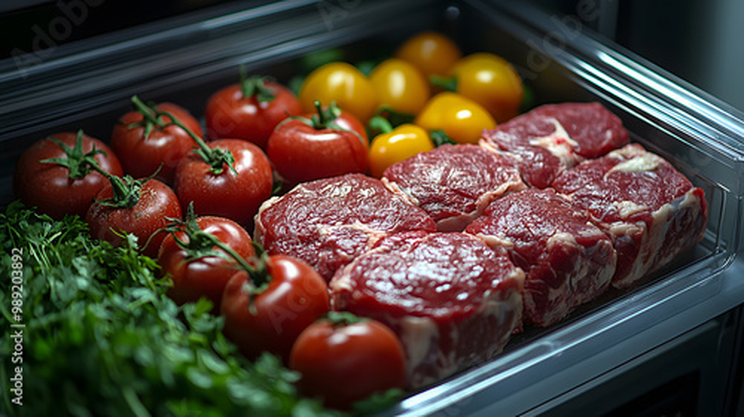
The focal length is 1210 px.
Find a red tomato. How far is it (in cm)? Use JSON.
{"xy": [348, 361], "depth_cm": 56.1}
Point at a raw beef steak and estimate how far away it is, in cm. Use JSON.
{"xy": [435, 298], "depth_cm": 60.4}
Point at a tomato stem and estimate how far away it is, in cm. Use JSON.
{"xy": [225, 252], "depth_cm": 62.6}
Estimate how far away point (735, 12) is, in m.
0.73
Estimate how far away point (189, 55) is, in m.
0.76
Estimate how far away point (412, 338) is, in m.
0.59
